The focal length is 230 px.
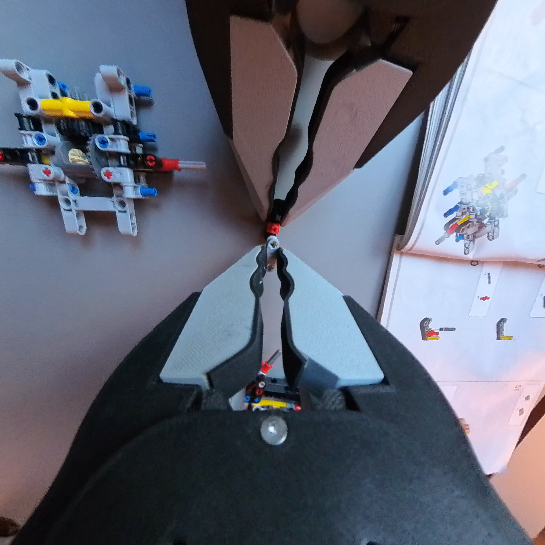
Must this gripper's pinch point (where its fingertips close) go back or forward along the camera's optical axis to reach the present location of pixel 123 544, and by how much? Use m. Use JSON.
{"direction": "back", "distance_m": 0.117}

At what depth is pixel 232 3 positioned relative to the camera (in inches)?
2.76

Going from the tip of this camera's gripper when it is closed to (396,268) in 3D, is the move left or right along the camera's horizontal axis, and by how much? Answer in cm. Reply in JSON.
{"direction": "right", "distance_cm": 10.0}

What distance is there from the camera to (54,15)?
0.13 meters

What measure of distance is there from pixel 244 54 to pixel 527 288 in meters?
0.28

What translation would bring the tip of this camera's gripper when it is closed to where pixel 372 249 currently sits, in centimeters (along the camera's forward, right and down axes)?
(2.9, 8.0, -0.5)

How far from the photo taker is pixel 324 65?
0.14 metres

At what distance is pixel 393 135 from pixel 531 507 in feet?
1.75

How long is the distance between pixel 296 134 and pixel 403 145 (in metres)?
0.08

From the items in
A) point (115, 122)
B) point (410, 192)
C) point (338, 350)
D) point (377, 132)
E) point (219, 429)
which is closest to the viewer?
point (219, 429)

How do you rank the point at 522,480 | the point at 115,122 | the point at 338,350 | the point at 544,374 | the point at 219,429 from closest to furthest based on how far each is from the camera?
1. the point at 219,429
2. the point at 338,350
3. the point at 115,122
4. the point at 544,374
5. the point at 522,480

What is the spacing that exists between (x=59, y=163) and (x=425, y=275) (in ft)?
0.85

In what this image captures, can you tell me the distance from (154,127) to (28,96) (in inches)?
2.37

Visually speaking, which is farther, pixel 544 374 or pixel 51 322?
pixel 544 374

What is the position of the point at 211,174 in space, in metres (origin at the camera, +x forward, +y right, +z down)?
(0.156, -0.041, -0.067)

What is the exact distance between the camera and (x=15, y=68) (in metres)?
0.11

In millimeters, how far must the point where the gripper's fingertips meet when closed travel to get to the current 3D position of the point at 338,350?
92

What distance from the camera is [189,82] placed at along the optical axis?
0.460ft

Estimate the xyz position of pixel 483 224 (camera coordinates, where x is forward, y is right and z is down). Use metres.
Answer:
(0.164, 0.151, -0.034)

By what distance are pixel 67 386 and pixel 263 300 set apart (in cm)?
18.3

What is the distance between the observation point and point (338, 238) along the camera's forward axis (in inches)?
6.96

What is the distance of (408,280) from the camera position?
18.9 cm

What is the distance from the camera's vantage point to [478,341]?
8.34 inches

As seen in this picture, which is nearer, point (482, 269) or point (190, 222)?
point (190, 222)

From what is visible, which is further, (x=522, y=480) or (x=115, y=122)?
(x=522, y=480)

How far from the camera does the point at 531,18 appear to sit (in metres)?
0.14

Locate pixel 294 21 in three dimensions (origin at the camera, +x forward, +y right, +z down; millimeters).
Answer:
(87, 8, -96)
